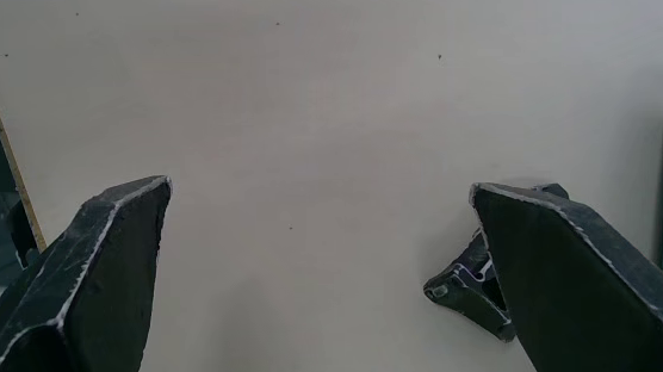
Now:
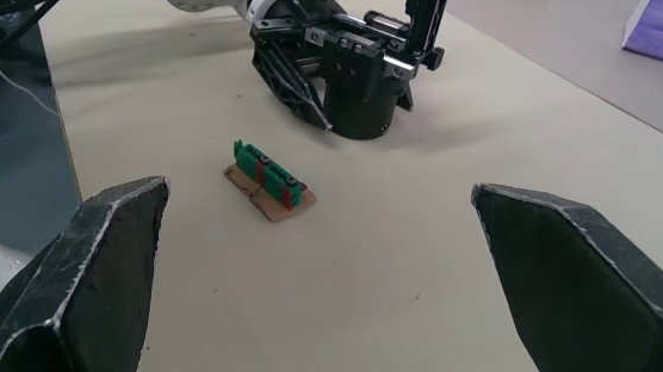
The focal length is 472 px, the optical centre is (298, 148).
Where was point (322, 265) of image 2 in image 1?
out of view
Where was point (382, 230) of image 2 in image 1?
out of view
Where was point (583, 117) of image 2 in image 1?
out of view
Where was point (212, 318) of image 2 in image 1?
[70, 33]
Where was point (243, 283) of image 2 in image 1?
[104, 7]
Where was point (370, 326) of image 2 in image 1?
[225, 39]
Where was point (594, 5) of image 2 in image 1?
out of view
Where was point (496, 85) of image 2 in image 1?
out of view
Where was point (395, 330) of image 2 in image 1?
[248, 43]
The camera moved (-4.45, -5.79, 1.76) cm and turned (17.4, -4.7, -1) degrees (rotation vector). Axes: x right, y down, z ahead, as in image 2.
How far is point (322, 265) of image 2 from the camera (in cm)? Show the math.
In image 1: out of view, so can't triangulate
Depth by eye ≈ 21.9 cm
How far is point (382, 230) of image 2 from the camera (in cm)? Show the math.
In image 1: out of view, so can't triangulate
Depth by eye ≈ 24.0 cm
